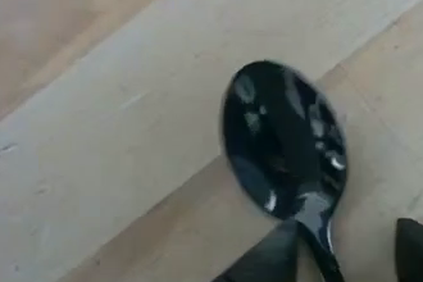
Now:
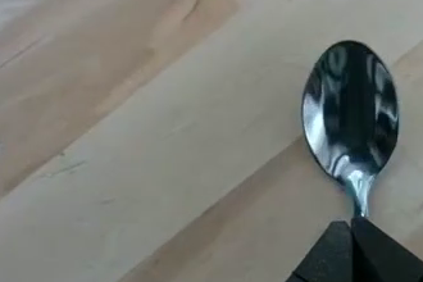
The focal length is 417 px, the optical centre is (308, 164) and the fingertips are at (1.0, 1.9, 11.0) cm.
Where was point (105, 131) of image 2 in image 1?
[38, 109]
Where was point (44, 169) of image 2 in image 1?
out of view
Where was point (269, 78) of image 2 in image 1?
[233, 48]
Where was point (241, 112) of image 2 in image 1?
[199, 89]
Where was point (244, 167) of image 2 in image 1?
[201, 155]
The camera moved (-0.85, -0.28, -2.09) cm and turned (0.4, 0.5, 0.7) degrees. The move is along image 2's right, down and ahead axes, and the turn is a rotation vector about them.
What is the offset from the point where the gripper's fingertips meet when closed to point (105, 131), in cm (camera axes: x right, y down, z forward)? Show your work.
Match in image 1: (38, 109)
Lens distortion: small
Without the rotation = (38, 109) rotated by (-0.4, -0.5, -0.7) degrees = (32, 115)
Shift in x = 32 - 105 = -73 px
Pixels from centre = 32 - 308 = -276 px
Depth = (focal length × move right - pixels from centre × move ahead) / shift = (417 × (-0.85) - (-276) × (-2.09)) / (-73) = (-354.45 - 576.84) / (-73) = -931.29 / (-73) = 12.8 cm
Right of the camera = (x - centre x) × depth / focal length = (105 - 308) × 12.8 / 417 = -6.2 cm
Down from the camera = (y - centre y) × depth / focal length = (131 - 164) × 12.8 / 417 = -1.0 cm
Offset = (right, down, depth) - fingertips = (-6.2, -1.0, 12.8) - (1.0, 1.9, 11.0) = (-7.2, -2.9, 1.8) cm
Is that point where the fingertips would close? no
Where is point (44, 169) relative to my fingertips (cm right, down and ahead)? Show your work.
Match in image 1: out of view, so can't triangulate
Depth ≈ 12.7 cm
Right of the camera ≈ -8.2 cm
Down from the camera ≈ 0.2 cm
Offset = (right, down, depth) - fingertips = (-8.2, 0.2, 12.7) - (1.0, 1.9, 11.0) = (-9.2, -1.7, 1.7) cm
Is that point where the fingertips would close? no
